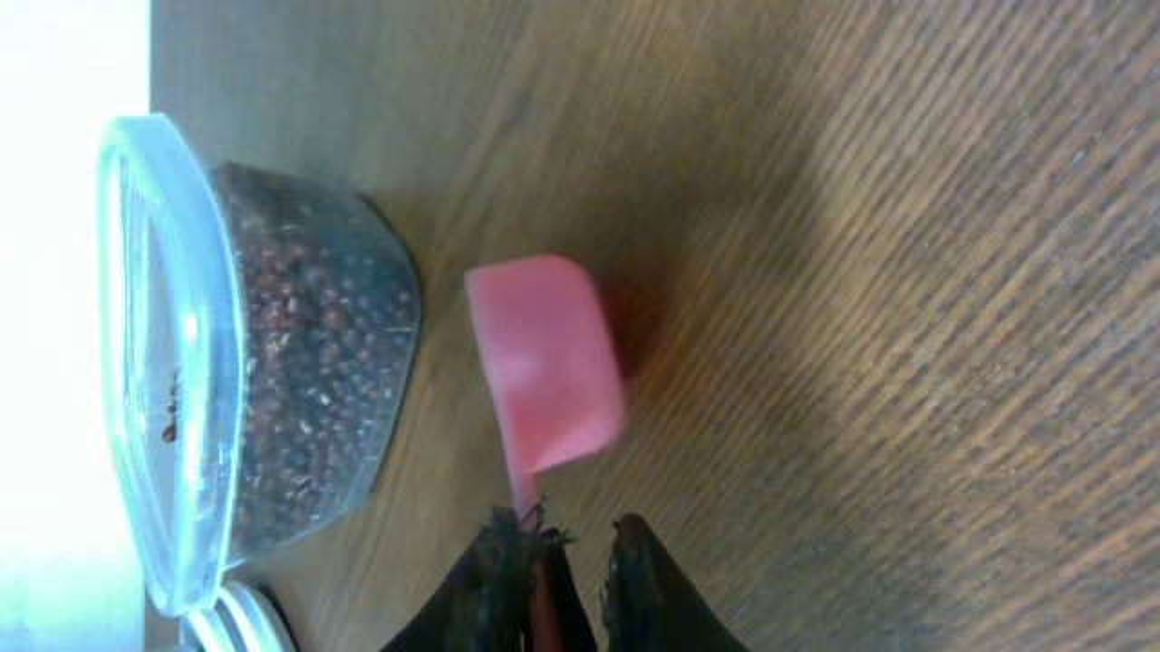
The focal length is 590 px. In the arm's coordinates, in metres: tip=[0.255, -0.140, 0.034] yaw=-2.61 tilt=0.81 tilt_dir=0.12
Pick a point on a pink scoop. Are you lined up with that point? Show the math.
Pink scoop: at (582, 401)
Where the gripper would land if lowered vertically: (723, 466)
Offset right in the picture ≈ -0.021 m
Offset up in the picture ≈ 0.014 m
Picture right, in the arm's axes = (cos(yaw), sin(yaw)) = (cos(-2.61), sin(-2.61)) = (-0.862, -0.507)
Picture up, in the arm's axes = (-sin(yaw), cos(yaw)) = (0.507, -0.862)
Move = offset right * picture right + offset up * picture up = -0.021 * (-0.862, -0.507) + 0.014 * (0.507, -0.862) = (0.025, -0.001) m
Target = tip + move = (0.255, -0.140) + (0.025, -0.001) = (0.280, -0.141) m
Length of the move = sqrt(0.025^2 + (-0.001)^2) = 0.025 m
Lined up (within 0.02 m)? 0.025 >= 0.02, so no
